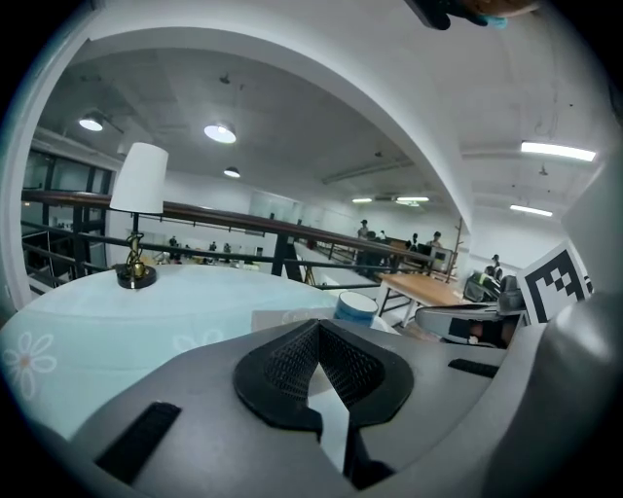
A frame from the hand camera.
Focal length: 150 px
Compared to point 194,316, how much farther from the lens is point 449,286? Round it. Tell me briefly. Answer: By about 0.9 meters.
Compared to point 312,305, how much farther from the lens is point 341,131? Round it. Tell me briefly. Answer: By about 2.3 meters.
Compared to point 404,304, how much farther from the lens is point 315,120? Round it. Tell me briefly. Answer: By about 0.7 meters.
Measure how far point 315,120 and point 449,286 are from each other. Round it. Tell me briefly. Answer: Roughly 3.6 meters.
How much is the distance from point 312,305 to point 404,304? Round it. Tell me briefly. Answer: roughly 1.9 meters
From this vantage point, how far off is point 240,122? Round it. Tell me briefly. Answer: The camera is 2.7 meters from point 240,122.
Please compute the straight-line distance between point 240,122 and point 341,131. Round it. Tell me briefly. Answer: Estimated: 2.4 meters.
